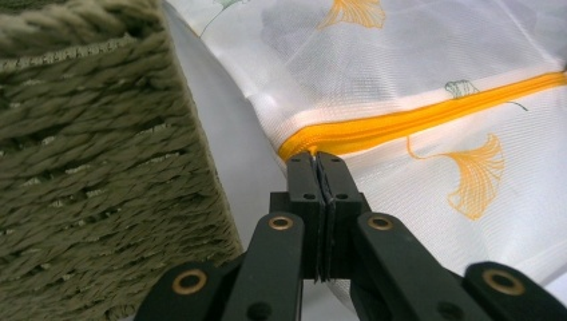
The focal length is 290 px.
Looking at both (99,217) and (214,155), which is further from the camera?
(214,155)

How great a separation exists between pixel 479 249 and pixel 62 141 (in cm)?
17.5

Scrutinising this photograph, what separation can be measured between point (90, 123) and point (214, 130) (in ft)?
0.457

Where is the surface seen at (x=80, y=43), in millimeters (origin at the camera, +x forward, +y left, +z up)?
(50, 36, 21)

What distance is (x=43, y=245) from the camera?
0.082 metres

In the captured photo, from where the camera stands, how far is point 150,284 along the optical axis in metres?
0.114

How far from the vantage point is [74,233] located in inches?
3.18

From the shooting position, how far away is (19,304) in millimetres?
92

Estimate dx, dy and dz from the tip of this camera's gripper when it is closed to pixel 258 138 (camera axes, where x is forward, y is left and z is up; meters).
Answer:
(0.081, 0.026, 0.022)

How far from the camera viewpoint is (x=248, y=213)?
0.156m

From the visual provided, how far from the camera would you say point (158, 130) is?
68 mm

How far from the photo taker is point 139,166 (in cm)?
7.5

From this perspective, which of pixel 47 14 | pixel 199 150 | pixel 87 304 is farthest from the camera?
pixel 87 304

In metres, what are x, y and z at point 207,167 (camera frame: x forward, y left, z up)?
(0.083, 0.022, -0.002)

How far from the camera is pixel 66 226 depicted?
81mm

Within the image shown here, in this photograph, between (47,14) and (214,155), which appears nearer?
(47,14)

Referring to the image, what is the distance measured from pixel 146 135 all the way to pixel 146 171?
0.038ft

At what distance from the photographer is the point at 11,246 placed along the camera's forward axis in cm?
7.6

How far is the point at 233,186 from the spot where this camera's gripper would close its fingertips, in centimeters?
6.8

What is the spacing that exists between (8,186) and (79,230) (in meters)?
0.021

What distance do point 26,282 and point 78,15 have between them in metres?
0.084

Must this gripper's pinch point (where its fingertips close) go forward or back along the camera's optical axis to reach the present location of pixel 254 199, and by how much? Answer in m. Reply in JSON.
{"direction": "forward", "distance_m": 0.048}

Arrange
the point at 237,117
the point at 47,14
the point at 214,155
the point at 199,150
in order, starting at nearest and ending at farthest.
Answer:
the point at 47,14, the point at 199,150, the point at 214,155, the point at 237,117

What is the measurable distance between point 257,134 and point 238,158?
0.024m

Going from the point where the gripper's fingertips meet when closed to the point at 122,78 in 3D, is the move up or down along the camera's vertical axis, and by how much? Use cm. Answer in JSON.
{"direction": "up", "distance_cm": 2.4}

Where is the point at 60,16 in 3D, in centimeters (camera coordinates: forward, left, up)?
(4.7, 3.7, 2.4)
